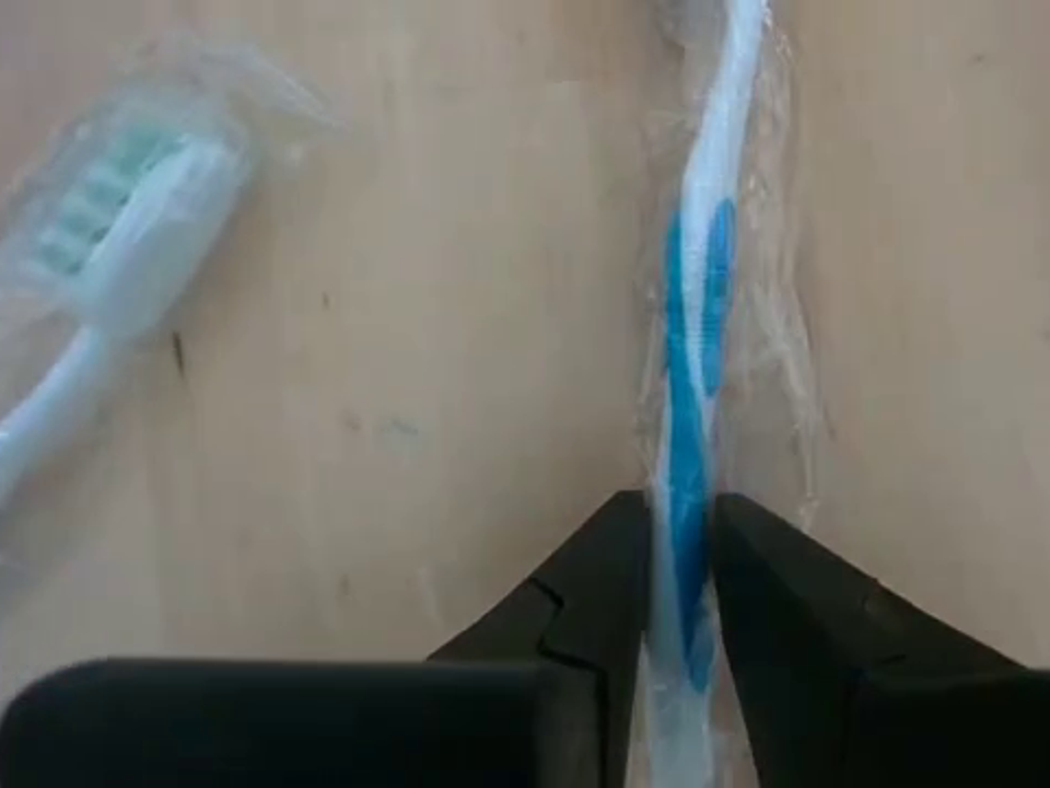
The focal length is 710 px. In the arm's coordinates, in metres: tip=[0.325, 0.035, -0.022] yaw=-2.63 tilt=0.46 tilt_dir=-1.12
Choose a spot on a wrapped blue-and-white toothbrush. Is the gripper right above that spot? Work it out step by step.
Wrapped blue-and-white toothbrush: pixel (696, 349)
Where the gripper would land: (697, 522)
Error right in the picture: about -0.003 m
Error up in the picture: about 0.023 m
Picture right, in the arm's axes = (cos(yaw), sin(yaw)) = (cos(-2.63), sin(-2.63)) = (-0.872, -0.490)
Picture up, in the arm's axes = (-sin(yaw), cos(yaw)) = (0.490, -0.872)
Move = error right * picture right + error up * picture up = -0.003 * (-0.872, -0.490) + 0.023 * (0.490, -0.872) = (0.014, -0.019) m
Target = tip + move = (0.325, 0.035) + (0.014, -0.019) = (0.339, 0.016) m
Length of the move = sqrt(0.014^2 + (-0.019)^2) = 0.024 m
Lined up (within 0.02 m)? 0.024 >= 0.02, so no
